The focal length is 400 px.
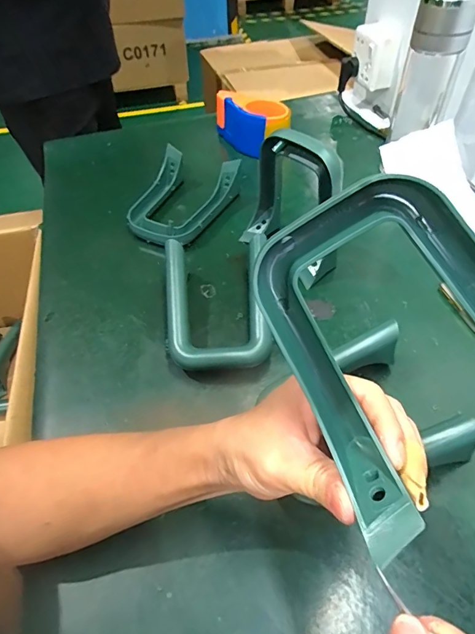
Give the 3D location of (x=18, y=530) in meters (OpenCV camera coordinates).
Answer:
(-0.151, 0.145, 0.284)

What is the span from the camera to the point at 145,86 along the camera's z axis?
2303 millimetres

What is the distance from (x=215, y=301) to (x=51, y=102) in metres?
0.67

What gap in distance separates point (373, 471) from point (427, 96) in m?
0.54

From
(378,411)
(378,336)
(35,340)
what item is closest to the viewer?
(378,411)

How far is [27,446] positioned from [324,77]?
1036mm

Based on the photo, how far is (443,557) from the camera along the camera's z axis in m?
0.33

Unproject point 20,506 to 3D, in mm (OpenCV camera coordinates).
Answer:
(-148, 128, 282)

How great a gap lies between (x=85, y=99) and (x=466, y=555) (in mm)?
1016

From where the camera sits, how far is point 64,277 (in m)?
0.53

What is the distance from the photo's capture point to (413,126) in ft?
1.90

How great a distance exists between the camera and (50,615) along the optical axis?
0.31 metres

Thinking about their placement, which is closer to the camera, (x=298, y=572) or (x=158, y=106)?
(x=298, y=572)

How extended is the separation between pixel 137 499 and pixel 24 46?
0.80 metres

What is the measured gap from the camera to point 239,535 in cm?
34.0

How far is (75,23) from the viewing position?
70.2cm

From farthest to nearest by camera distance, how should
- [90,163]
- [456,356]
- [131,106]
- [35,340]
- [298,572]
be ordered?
1. [131,106]
2. [90,163]
3. [35,340]
4. [456,356]
5. [298,572]

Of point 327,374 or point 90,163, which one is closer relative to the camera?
point 327,374

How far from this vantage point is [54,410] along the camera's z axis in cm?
41.2

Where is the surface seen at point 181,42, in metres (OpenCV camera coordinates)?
(-0.307, -1.505, 2.072)

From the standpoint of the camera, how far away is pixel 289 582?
321 mm

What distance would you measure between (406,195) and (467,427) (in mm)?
205

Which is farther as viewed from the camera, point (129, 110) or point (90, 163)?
point (129, 110)
